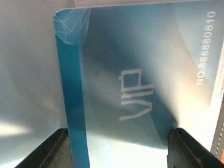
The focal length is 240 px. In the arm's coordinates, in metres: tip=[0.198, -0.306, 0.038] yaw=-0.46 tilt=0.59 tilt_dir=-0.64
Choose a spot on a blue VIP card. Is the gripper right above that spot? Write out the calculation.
Blue VIP card: pixel (137, 91)
Going straight down, the gripper lands at: (119, 143)
Offset right in the picture ≈ 0.006 m
Offset up in the picture ≈ 0.024 m
Picture right, in the arm's axes = (cos(yaw), sin(yaw)) = (cos(-0.46), sin(-0.46)) = (0.896, -0.444)
Picture up, in the arm's axes = (-sin(yaw), cos(yaw)) = (0.444, 0.896)
Move = offset right × picture right + offset up × picture up = 0.006 × (0.896, -0.444) + 0.024 × (0.444, 0.896) = (0.016, 0.019) m
New position = tip + move = (0.198, -0.306) + (0.016, 0.019) = (0.214, -0.287) m
Distance to move = √(0.016² + 0.019²) = 0.025 m
Lined up (within 0.02 m)? 0.025 ≥ 0.02, so no
